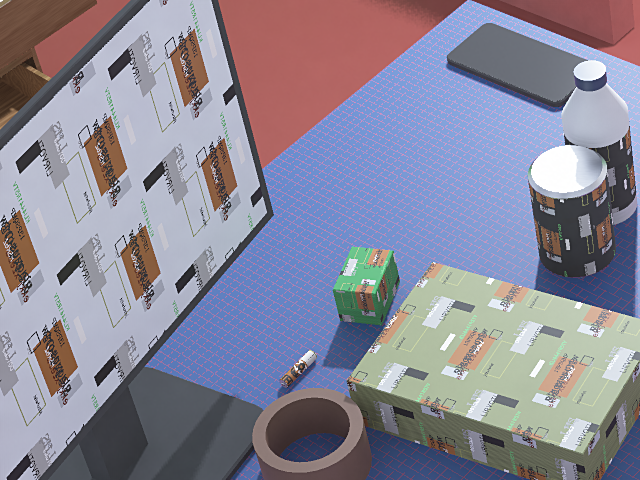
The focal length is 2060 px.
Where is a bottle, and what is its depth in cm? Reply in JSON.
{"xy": [603, 132], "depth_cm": 193.5}
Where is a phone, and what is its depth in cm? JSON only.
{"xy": [518, 63], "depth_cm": 221.1}
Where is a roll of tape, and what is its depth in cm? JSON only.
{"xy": [309, 420], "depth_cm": 186.9}
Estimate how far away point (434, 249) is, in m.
2.033
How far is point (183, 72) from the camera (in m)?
1.775
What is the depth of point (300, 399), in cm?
185.0
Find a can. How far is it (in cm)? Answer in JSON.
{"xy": [572, 211], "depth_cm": 190.6}
